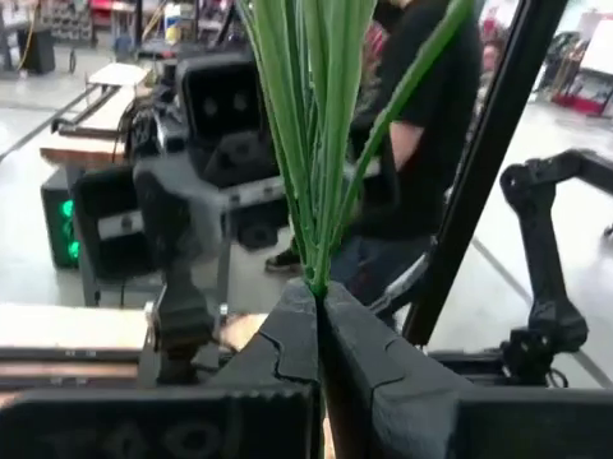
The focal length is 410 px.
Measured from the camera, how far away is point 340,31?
96 mm

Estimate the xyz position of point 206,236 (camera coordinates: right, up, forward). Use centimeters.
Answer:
(-4.7, -0.3, 19.2)

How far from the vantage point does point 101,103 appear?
1748mm

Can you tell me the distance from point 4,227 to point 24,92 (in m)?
2.896

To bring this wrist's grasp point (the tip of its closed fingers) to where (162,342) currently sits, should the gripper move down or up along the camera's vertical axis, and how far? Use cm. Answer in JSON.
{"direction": "down", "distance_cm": 13.6}

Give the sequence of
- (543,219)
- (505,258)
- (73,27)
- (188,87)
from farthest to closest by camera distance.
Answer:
(73,27) > (505,258) > (543,219) > (188,87)

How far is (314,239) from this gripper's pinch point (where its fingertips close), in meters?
0.018

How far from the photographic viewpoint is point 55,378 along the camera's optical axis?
60.0cm

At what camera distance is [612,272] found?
305.0 centimetres

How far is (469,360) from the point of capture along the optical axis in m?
0.775

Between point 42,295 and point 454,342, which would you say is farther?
point 454,342

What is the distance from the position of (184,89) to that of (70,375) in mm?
561

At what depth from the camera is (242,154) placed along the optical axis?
0.250 meters

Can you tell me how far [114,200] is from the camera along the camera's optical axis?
0.219 meters

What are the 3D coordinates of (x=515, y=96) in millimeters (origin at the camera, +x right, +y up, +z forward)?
(227, 145, 462)

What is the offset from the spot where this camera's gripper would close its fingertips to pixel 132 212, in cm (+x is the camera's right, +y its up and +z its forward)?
(-10.1, 3.0, 11.5)

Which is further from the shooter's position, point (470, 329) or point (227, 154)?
point (470, 329)

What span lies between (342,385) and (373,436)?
0.053ft

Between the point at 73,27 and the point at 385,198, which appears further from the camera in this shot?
the point at 73,27

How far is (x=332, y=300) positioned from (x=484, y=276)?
9.452ft

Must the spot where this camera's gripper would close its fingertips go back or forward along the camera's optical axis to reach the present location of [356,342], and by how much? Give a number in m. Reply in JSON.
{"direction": "back", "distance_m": 0.037}

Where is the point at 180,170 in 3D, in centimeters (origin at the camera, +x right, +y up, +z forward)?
(-6.6, 3.1, 21.5)

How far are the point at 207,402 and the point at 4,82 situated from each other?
5.922 meters

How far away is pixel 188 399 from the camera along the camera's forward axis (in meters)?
0.034

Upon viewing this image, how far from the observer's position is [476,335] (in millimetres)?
2189

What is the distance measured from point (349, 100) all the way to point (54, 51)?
18.736 ft

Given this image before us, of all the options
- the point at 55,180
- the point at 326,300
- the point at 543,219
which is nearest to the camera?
the point at 326,300
